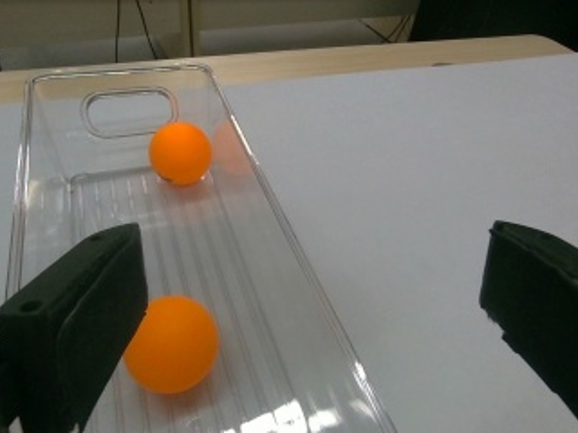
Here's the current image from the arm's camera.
If this photo were rotated a quarter turn anticlockwise, which part would the orange ball located at (179, 145) end up in, bottom or top?

bottom

Is less or more of the orange ball located at (179, 145) found on the photo's right half than on its left half?

less

